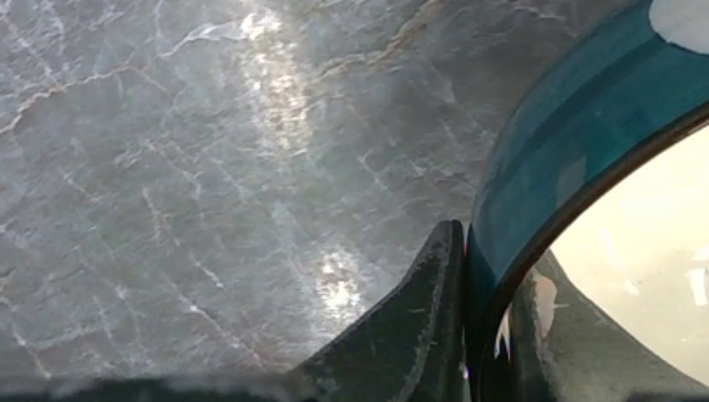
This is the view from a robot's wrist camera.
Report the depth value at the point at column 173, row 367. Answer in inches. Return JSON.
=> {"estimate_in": 8.4}
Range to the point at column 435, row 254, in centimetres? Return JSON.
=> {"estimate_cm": 12.3}
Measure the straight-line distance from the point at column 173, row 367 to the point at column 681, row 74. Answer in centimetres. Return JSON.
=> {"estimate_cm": 16.3}
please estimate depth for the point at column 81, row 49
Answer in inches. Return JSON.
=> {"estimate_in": 7.4}
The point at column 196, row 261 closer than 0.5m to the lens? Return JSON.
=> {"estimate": true}
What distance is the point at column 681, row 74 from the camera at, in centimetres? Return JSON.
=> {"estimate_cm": 8.8}
